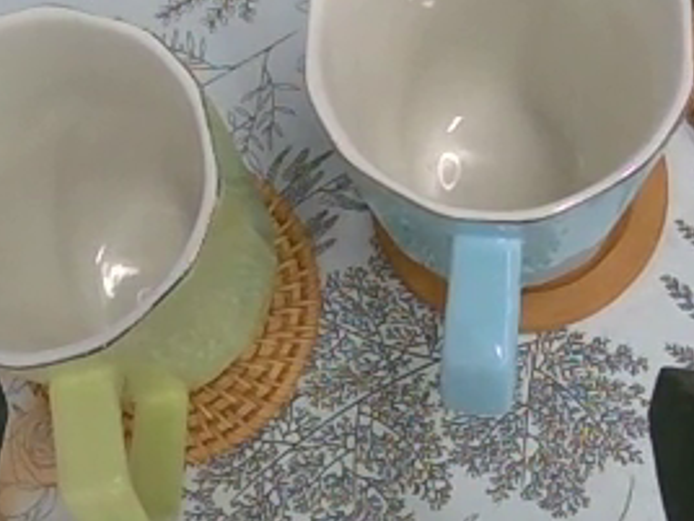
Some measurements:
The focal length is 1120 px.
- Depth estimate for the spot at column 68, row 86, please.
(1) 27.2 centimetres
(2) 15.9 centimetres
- (1) 27.2 centimetres
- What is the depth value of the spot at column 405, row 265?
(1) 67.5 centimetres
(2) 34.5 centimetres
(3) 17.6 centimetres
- (2) 34.5 centimetres
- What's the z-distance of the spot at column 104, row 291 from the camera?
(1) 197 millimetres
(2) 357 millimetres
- (2) 357 millimetres
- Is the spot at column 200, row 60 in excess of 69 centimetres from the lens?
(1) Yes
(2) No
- (2) No
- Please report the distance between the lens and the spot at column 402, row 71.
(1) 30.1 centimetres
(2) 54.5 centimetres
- (1) 30.1 centimetres
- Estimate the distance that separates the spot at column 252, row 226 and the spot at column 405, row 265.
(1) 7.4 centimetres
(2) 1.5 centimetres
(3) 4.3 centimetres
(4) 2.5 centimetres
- (1) 7.4 centimetres
